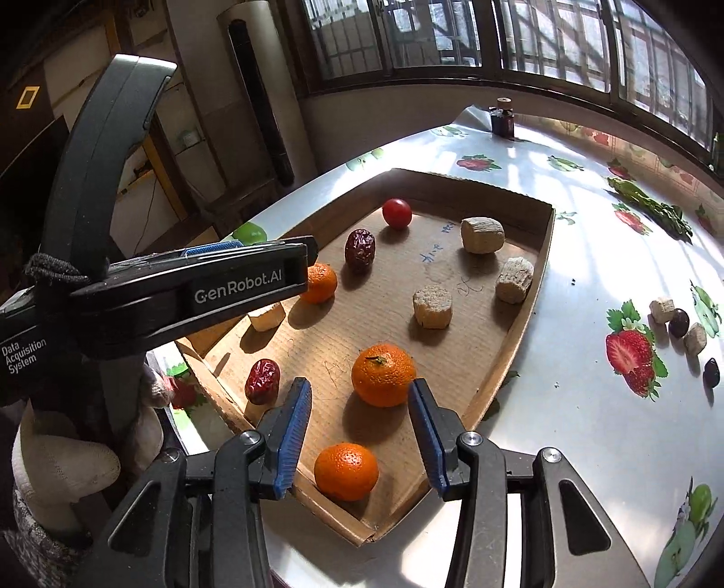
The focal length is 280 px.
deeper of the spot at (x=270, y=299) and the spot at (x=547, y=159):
the spot at (x=547, y=159)
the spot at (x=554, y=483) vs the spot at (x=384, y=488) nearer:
the spot at (x=554, y=483)
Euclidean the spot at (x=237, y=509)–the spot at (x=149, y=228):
213.3 cm
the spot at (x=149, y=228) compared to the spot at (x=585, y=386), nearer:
the spot at (x=585, y=386)
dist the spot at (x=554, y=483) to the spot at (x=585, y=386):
12.9 cm
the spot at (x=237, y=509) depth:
4.9 cm
